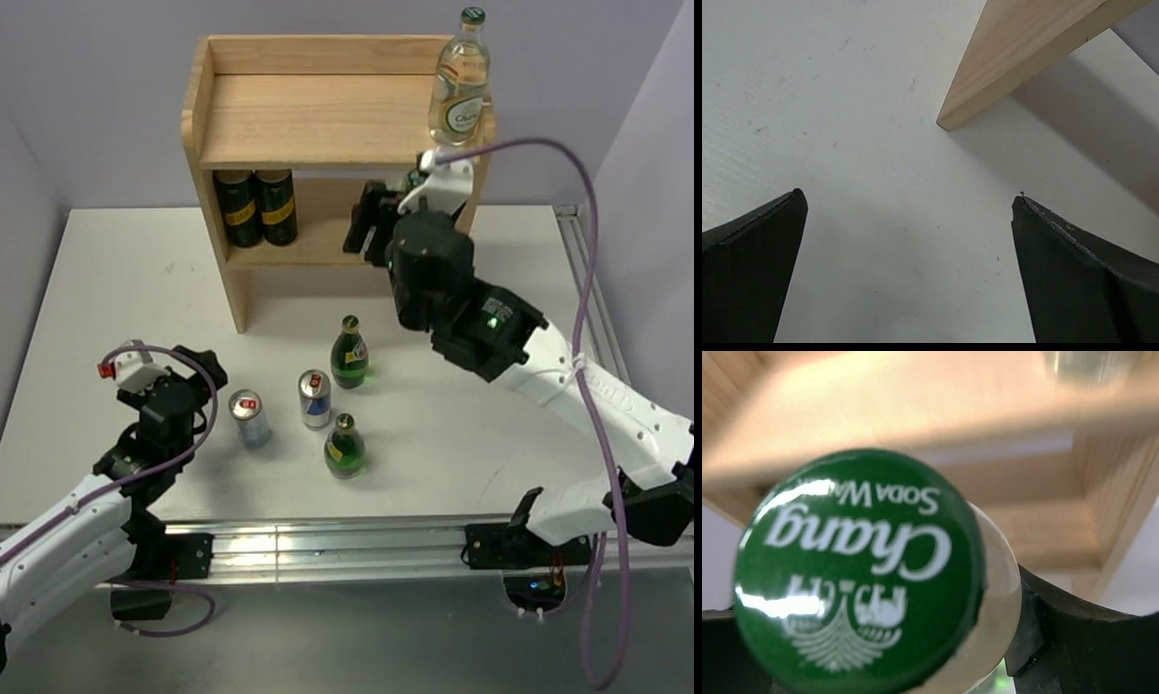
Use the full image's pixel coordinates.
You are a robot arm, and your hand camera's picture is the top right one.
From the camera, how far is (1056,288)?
0.337 feet

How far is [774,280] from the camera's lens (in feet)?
0.395

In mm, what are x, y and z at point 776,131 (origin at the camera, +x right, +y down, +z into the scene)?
(-101, -27, 251)

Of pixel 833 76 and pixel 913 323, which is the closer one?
pixel 913 323

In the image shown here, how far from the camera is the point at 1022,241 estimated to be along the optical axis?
13.7 centimetres

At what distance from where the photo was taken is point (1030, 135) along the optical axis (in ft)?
1.269

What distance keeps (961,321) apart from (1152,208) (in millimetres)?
314

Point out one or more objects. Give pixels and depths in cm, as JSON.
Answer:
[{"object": "matte white bench", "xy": [807, 66], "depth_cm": 27.6}]

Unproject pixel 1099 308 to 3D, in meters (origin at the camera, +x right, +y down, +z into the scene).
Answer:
(0.034, 0.027, 0.078)

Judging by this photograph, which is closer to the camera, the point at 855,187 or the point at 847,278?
the point at 847,278

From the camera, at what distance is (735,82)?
0.245 meters

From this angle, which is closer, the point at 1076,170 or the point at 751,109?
the point at 751,109

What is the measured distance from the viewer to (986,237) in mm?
320

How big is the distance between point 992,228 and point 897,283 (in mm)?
99

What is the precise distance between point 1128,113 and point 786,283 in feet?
1.637

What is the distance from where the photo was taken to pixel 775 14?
0.901 ft

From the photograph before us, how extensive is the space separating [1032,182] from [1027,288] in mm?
248

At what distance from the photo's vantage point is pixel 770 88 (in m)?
0.257
